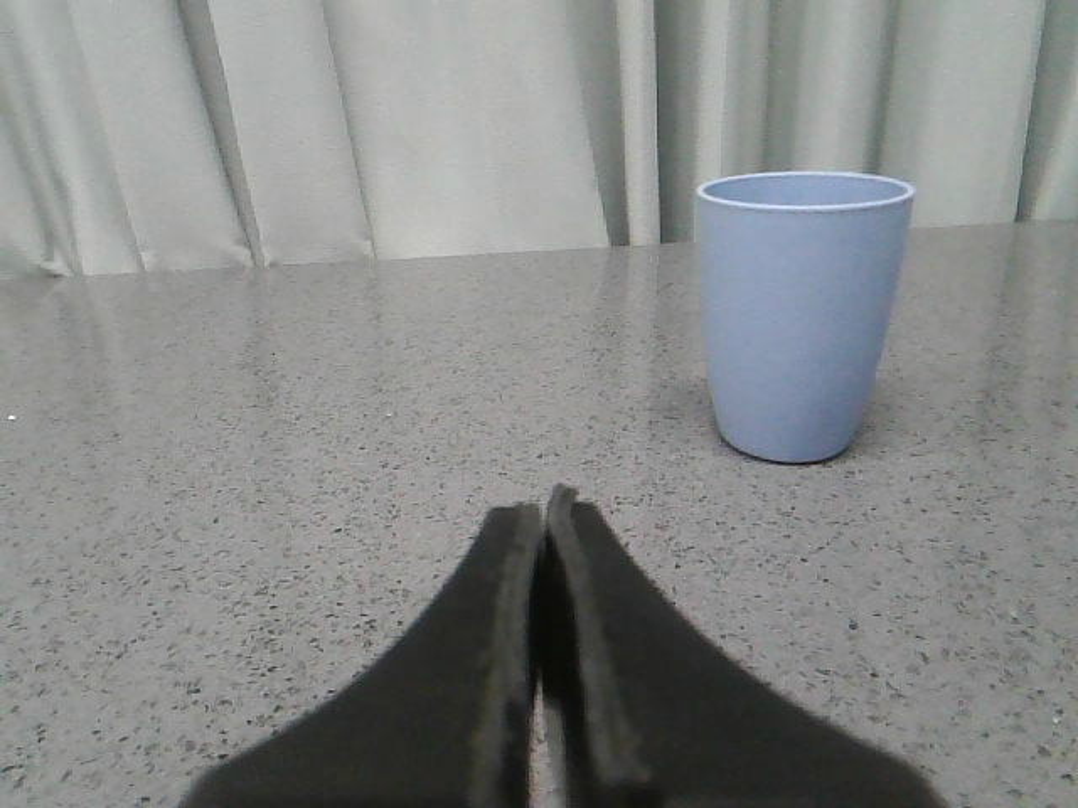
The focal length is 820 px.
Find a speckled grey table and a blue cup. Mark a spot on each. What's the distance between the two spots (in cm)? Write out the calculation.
Speckled grey table: pixel (305, 438), depth ≈ 37.2 cm
Blue cup: pixel (804, 310), depth ≈ 29.5 cm
Difference across the image ≈ 20.6 cm
Depth difference = 37.2 − 29.5 = 7.7 cm
Distance = √(difference across the image² + depth difference²) = √(20.6² + 7.7²) = 22.0 cm
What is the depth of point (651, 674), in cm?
7.3
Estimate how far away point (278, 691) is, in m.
0.225
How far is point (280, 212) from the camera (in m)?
0.658
